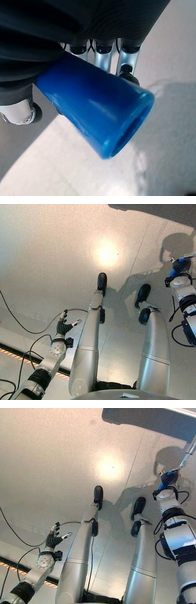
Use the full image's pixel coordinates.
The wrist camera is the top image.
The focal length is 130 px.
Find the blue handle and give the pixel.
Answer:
(96, 110)

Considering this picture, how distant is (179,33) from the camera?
19.69 inches

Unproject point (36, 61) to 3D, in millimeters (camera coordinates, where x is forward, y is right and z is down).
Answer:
(66, -32, -19)

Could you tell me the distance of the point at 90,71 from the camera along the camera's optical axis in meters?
0.091

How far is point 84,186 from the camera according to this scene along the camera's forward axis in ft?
0.985

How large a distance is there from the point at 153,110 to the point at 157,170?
147 millimetres

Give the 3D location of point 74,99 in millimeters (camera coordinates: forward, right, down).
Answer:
(82, -16, 1)

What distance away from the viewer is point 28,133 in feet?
1.292

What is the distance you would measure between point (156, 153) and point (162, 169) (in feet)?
0.109

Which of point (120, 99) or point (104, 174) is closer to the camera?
point (120, 99)

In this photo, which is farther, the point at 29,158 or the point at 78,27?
the point at 29,158

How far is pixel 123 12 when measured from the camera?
72mm

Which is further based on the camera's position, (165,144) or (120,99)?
(165,144)

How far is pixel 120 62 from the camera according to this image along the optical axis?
0.457 ft

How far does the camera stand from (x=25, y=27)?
49mm

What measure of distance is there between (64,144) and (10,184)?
19.5 centimetres

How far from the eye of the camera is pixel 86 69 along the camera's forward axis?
92mm

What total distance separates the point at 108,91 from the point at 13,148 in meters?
0.442
